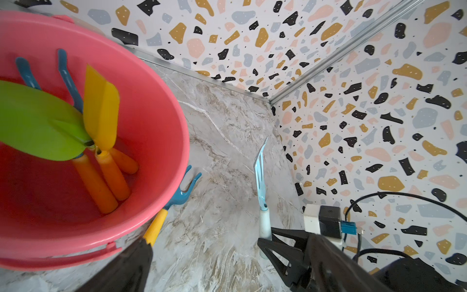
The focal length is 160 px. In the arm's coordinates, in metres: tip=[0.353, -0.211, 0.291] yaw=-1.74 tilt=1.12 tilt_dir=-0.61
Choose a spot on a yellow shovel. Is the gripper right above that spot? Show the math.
Yellow shovel: pixel (100, 109)
Going straight down, the gripper lands at: (126, 245)
Error right in the picture ≈ -0.088 m
Error up in the picture ≈ 0.125 m
Picture right, in the arm's axes = (cos(yaw), sin(yaw)) = (cos(-1.74), sin(-1.74)) = (-0.168, -0.986)
Picture up, in the arm's axes = (-sin(yaw), cos(yaw)) = (0.986, -0.168)
Move = error right · picture right + error up · picture up = -0.088 · (-0.168, -0.986) + 0.125 · (0.986, -0.168) = (0.138, 0.066) m
Goal = tip + move = (0.353, -0.211) + (0.138, 0.066) = (0.491, -0.145) m
Distance to move = √(0.138² + 0.066²) = 0.153 m
Lined up (within 0.02 m)? 0.153 ≥ 0.02, so no
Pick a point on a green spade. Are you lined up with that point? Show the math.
Green spade: pixel (38, 121)
Going straight down, the gripper lands at: (126, 245)
Error right in the picture ≈ -0.132 m
Error up in the picture ≈ 0.106 m
Picture right, in the arm's axes = (cos(yaw), sin(yaw)) = (cos(-1.74), sin(-1.74)) = (-0.168, -0.986)
Picture up, in the arm's axes = (-sin(yaw), cos(yaw)) = (0.986, -0.168)
Move = error right · picture right + error up · picture up = -0.132 · (-0.168, -0.986) + 0.106 · (0.986, -0.168) = (0.127, 0.112) m
Goal = tip + move = (0.353, -0.211) + (0.127, 0.112) = (0.480, -0.099) m
Distance to move = √(0.127² + 0.112²) = 0.169 m
Lined up (within 0.02 m)? 0.169 ≥ 0.02, so no
